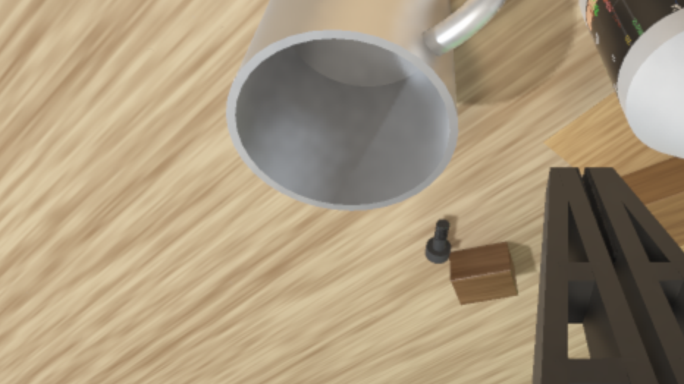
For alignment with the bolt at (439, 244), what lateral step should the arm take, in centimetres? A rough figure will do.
left by 2 cm
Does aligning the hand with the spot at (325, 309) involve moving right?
no
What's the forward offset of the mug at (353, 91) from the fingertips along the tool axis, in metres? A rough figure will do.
around 0.15 m
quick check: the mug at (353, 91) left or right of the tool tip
left
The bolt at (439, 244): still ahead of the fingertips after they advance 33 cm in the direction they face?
no
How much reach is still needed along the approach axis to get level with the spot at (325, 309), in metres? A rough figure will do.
around 0.17 m
